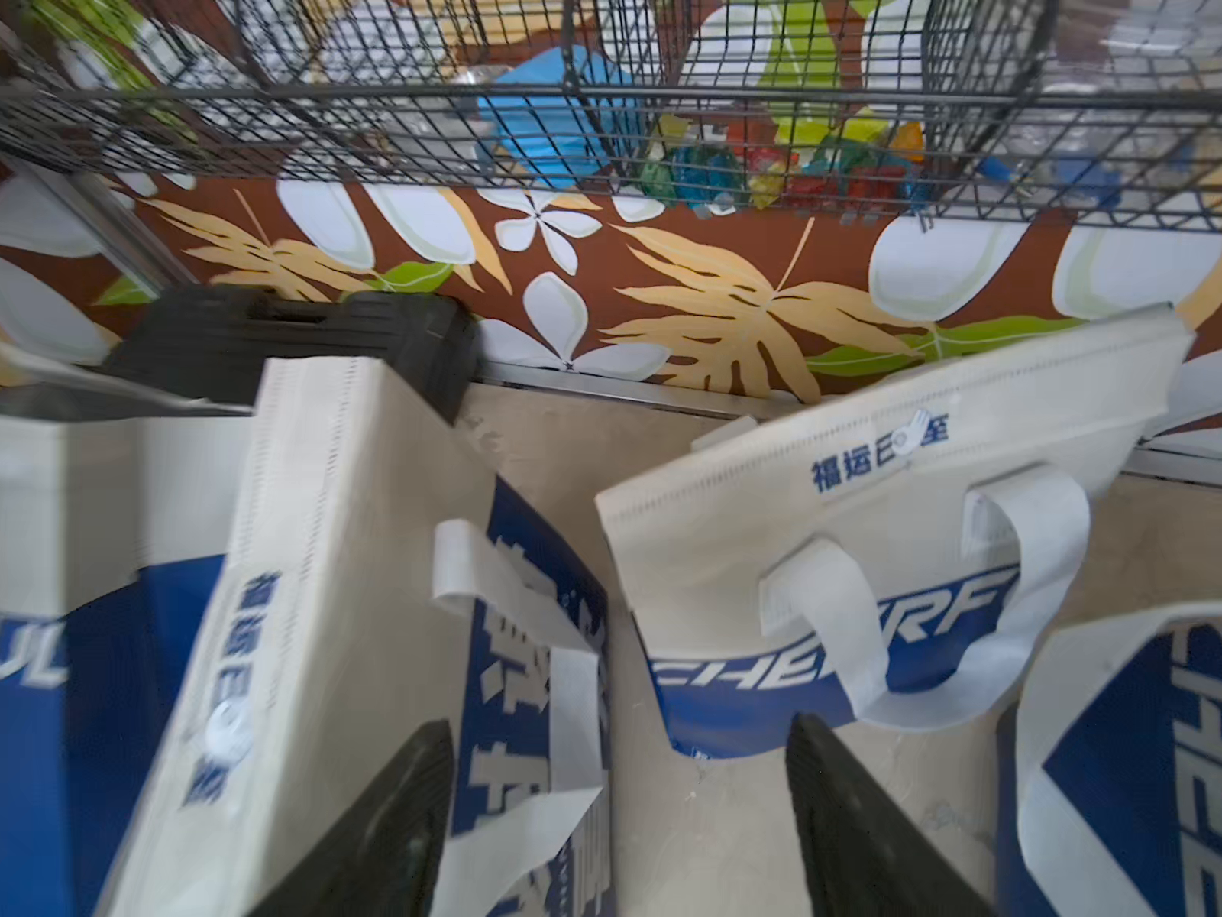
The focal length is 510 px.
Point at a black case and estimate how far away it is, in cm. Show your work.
Pixel: (209, 332)
Edge pixels: (131, 333), (476, 361)
Span in pixels = √((476 - 131)² + (361 - 333)²) = 346 px
Physical span ≈ 36.0 cm
Depth = focal length · physical span / span in pixels = 510 · 36.0 / 346 = 53.1 cm
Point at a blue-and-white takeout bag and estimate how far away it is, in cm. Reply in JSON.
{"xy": [851, 555], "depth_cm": 17.9}
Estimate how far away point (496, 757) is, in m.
0.20
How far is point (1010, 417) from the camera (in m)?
0.17
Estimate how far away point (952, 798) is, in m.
0.31
